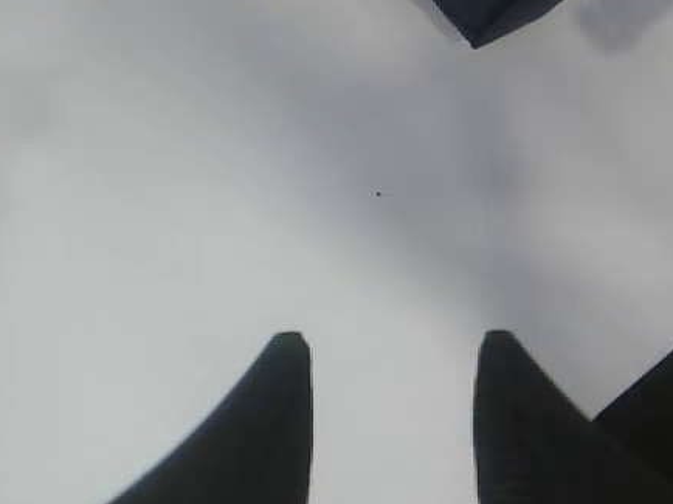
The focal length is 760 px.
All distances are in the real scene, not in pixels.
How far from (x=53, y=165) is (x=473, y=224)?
186 mm

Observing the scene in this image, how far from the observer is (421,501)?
0.337 metres

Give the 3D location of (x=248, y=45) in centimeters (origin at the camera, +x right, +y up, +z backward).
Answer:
(-4.0, 9.4, -34.4)

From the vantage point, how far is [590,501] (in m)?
0.074

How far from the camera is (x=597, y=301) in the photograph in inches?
13.67

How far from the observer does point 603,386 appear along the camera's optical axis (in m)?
0.345

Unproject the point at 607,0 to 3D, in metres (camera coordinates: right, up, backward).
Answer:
(0.131, 0.122, -0.356)

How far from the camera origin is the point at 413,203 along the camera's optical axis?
1.130 ft

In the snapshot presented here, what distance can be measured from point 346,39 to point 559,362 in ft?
0.577

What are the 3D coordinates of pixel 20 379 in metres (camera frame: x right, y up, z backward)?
(-0.129, -0.051, -0.330)

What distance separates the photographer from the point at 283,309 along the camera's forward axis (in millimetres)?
338

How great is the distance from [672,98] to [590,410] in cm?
15.2

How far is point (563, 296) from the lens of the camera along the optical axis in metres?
0.346

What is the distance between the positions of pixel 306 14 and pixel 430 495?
0.221 m

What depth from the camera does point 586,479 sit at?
0.256 ft

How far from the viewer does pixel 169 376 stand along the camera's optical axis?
33.4cm

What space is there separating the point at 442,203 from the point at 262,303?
92 mm

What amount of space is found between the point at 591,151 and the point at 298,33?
14.8 cm
